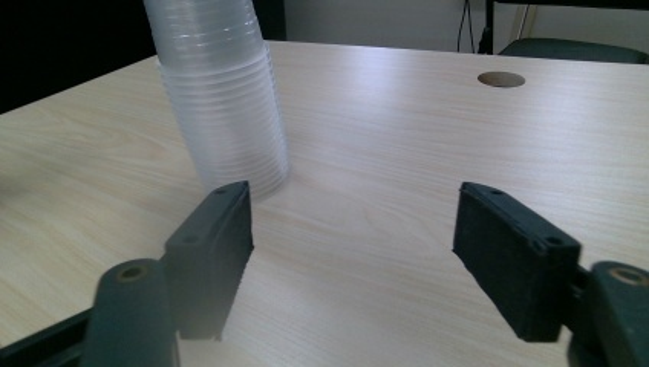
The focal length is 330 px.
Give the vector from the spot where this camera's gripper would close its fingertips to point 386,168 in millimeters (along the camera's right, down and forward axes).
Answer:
(40, -18, 147)

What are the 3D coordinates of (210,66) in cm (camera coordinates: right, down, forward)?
(-6.2, -6.4, 18.1)

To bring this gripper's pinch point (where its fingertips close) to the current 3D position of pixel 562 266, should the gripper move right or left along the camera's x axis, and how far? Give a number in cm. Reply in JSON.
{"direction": "right", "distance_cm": 3.9}

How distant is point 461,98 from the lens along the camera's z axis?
344 mm

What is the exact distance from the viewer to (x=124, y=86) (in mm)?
465

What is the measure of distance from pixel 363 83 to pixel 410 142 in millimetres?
143

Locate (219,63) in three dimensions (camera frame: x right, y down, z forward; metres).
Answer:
(-0.057, -0.066, 0.182)

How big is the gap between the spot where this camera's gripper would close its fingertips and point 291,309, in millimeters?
86

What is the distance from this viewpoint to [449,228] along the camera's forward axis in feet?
0.672

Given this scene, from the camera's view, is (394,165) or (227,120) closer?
(227,120)

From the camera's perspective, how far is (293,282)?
0.603ft

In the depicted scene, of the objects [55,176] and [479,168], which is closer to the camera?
[479,168]

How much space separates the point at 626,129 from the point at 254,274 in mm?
317

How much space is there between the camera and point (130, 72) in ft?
1.685

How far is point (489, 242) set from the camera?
85mm

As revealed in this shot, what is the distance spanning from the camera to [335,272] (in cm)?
18.6

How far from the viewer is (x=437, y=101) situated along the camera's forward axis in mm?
345

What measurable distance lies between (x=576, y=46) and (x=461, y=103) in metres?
1.035

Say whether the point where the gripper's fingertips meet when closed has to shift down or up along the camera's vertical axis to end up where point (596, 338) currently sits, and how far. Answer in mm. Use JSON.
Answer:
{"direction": "down", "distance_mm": 22}

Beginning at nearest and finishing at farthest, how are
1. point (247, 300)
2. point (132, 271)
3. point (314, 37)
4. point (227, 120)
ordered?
point (132, 271)
point (247, 300)
point (227, 120)
point (314, 37)

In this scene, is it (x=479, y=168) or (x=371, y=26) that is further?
(x=371, y=26)

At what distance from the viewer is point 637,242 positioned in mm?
184

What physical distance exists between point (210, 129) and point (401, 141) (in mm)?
162

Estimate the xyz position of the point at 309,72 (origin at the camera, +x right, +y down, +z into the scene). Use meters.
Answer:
(-0.019, -0.148, 0.444)

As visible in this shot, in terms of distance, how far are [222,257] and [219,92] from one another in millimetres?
136

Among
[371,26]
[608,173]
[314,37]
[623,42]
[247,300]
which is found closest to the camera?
[247,300]

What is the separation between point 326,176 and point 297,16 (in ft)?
5.384
